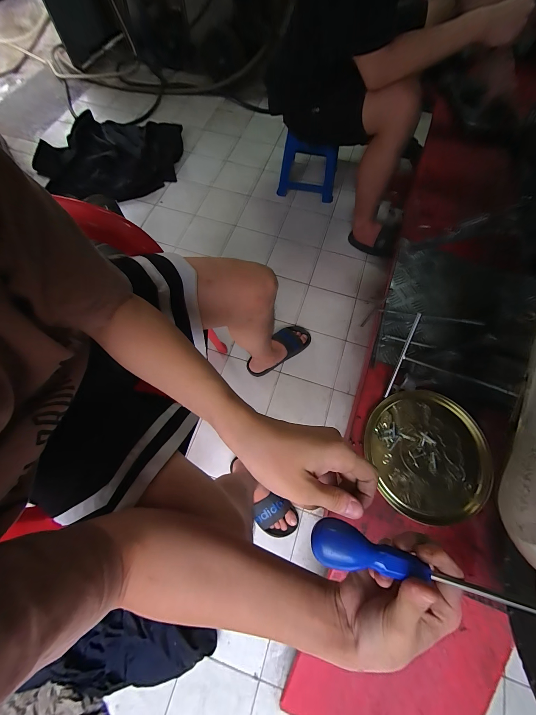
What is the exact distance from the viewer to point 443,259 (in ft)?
2.455

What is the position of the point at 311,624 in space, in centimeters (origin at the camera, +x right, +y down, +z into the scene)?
(4.0, 24.8, 24.7)

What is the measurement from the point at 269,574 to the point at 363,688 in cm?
74.4

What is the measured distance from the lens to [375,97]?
2.500 feet

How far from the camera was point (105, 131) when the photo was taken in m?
1.353

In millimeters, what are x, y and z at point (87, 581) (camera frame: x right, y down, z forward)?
(-155, 192, 229)

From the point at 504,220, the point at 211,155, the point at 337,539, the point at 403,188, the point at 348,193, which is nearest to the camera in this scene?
the point at 337,539

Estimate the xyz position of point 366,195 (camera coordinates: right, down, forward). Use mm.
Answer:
(353, -579, 955)

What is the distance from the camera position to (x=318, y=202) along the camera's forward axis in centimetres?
128.1

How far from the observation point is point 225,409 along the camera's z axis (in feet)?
0.784

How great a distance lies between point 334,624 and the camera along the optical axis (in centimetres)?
24.5

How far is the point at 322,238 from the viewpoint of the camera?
3.899 ft

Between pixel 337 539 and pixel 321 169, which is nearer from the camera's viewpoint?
pixel 337 539

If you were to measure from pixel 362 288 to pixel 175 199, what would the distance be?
0.969 metres

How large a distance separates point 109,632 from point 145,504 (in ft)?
2.248

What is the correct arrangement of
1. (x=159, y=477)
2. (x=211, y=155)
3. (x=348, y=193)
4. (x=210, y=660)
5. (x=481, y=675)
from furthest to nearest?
(x=211, y=155) → (x=348, y=193) → (x=210, y=660) → (x=481, y=675) → (x=159, y=477)

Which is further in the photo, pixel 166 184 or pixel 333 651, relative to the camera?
pixel 166 184

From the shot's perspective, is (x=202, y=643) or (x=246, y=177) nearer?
(x=202, y=643)

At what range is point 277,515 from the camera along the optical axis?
0.759 metres

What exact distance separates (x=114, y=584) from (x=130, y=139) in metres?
1.796

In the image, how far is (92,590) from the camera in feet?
0.754

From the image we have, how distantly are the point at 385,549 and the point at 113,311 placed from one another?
350mm

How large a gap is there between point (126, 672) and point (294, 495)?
0.883m
